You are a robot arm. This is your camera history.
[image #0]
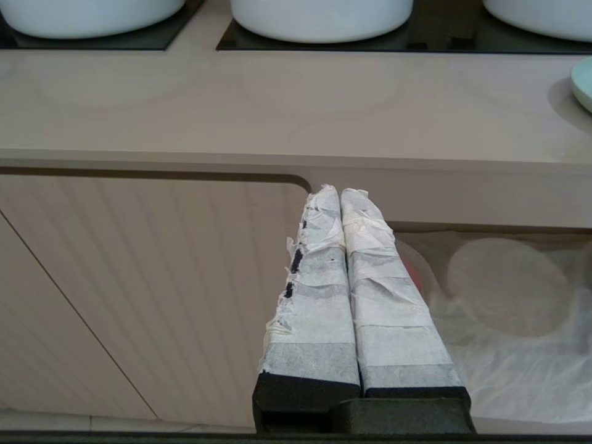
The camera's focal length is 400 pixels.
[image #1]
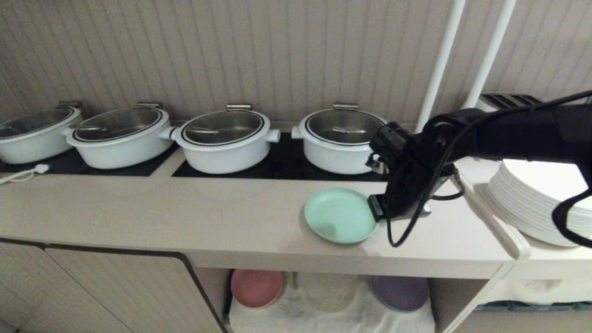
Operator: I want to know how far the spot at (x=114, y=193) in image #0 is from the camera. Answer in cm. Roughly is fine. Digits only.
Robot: 47
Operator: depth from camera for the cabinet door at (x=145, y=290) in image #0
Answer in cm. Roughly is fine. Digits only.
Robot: 60
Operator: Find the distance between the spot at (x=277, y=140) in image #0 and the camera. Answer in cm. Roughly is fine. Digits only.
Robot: 45
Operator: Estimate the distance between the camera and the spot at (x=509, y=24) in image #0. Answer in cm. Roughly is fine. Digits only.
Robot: 67
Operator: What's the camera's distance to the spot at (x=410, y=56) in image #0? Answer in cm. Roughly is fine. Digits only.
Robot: 60
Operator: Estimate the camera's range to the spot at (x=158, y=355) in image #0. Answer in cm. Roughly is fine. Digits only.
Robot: 74
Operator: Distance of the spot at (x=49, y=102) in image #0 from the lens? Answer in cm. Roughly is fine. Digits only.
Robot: 53
